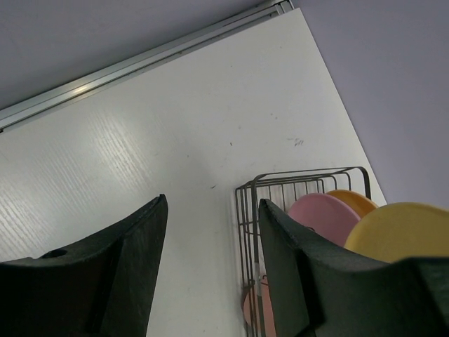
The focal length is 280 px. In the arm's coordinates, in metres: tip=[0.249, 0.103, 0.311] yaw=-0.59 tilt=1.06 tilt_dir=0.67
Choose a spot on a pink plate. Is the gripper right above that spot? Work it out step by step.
Pink plate: at (321, 212)
Going straight down, the gripper lands at: (124, 198)
Gap right in the image ≈ 0.285 m
Gap up in the image ≈ -0.019 m
Image right, in the arm's axes = (cos(yaw), sin(yaw)) = (cos(-0.59), sin(-0.59)) = (0.831, -0.556)
Image up, in the arm's axes = (-sin(yaw), cos(yaw)) = (0.556, 0.831)
Move = gap right × image right + gap up × image up = 0.285 × (0.831, -0.556) + (-0.019) × (0.556, 0.831) = (0.226, -0.174) m
Goal = tip + move = (0.249, 0.103) + (0.226, -0.174) = (0.475, -0.071) m
Distance to move = √(0.226² + (-0.174)²) = 0.285 m
Lined up (within 0.02 m)? 0.285 ≥ 0.02, so no
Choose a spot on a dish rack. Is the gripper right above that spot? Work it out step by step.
Dish rack: at (283, 187)
Going straight down, the gripper lands at: (124, 198)
Gap right in the image ≈ 0.299 m
Gap up in the image ≈ 0.024 m
Image right, in the arm's axes = (cos(yaw), sin(yaw)) = (cos(-0.59), sin(-0.59)) = (0.831, -0.556)
Image up, in the arm's axes = (-sin(yaw), cos(yaw)) = (0.556, 0.831)
Move = gap right × image right + gap up × image up = 0.299 × (0.831, -0.556) + 0.024 × (0.556, 0.831) = (0.262, -0.146) m
Goal = tip + move = (0.249, 0.103) + (0.262, -0.146) = (0.511, -0.043) m
Distance to move = √(0.262² + (-0.146)²) = 0.300 m
Lined up (within 0.02 m)? 0.300 ≥ 0.02, so no
